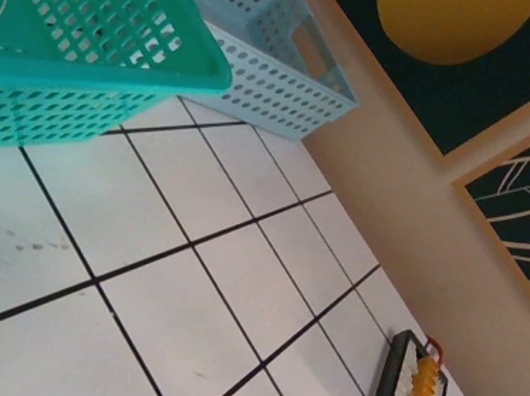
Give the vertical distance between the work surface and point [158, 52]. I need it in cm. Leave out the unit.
7.0
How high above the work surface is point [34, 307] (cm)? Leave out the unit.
0.0
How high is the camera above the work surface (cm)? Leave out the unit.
24.1
